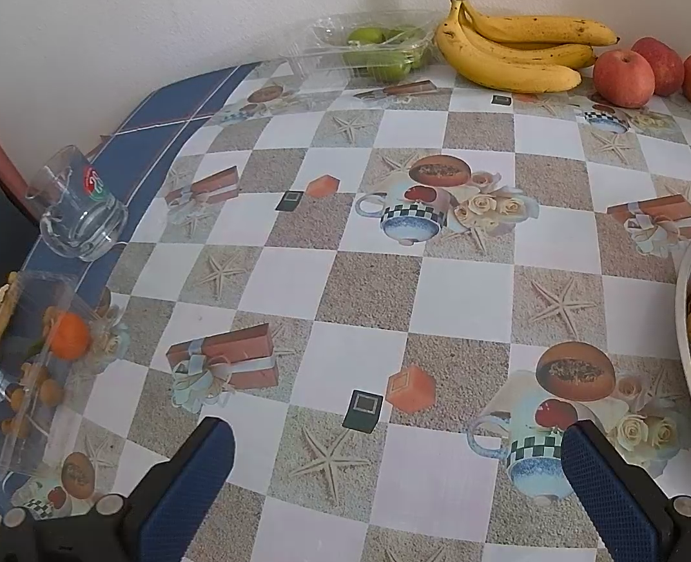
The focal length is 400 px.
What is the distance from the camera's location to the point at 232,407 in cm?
25.5

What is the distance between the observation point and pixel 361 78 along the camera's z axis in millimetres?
456

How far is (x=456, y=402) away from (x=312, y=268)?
147 millimetres

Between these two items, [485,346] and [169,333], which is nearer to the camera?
[485,346]

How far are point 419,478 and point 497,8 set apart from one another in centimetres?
54.5

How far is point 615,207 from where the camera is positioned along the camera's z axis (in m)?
0.27

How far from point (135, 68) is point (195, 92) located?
219 millimetres

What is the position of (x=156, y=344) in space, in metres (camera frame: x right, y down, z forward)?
(-0.159, 0.050, 0.302)

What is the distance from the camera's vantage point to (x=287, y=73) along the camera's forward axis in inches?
20.28

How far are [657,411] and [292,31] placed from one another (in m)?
0.65

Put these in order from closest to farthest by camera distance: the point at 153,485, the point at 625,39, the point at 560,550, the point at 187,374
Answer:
the point at 153,485, the point at 560,550, the point at 187,374, the point at 625,39

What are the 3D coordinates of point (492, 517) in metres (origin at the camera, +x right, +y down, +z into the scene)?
(0.077, 0.129, 0.178)

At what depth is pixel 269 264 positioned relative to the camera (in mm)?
317

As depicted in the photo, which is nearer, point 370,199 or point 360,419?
point 360,419

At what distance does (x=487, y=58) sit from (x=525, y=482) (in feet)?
1.34

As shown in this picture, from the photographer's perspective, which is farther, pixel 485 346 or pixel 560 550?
pixel 485 346

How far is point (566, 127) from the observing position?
324 mm

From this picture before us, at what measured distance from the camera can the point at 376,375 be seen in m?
0.24

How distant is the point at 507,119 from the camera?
34.5 cm

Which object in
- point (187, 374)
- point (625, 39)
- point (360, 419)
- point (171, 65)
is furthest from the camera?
point (171, 65)

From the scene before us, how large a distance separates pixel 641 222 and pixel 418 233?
0.610 ft

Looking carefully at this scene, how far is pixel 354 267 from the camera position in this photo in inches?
11.56

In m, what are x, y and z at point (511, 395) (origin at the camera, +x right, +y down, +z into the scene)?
(0.098, 0.068, 0.213)
